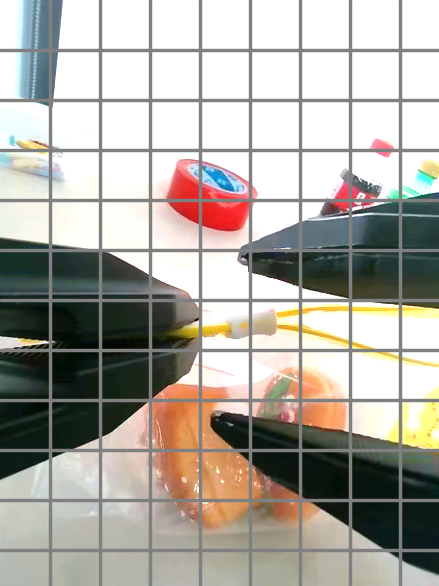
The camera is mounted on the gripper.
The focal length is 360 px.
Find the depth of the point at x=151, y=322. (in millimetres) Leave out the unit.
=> 71
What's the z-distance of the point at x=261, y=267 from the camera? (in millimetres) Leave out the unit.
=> 87
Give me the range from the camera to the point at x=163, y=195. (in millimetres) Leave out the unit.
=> 510
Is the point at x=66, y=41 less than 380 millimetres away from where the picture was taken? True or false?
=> false
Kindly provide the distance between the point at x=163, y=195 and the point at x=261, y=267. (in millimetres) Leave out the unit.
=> 451
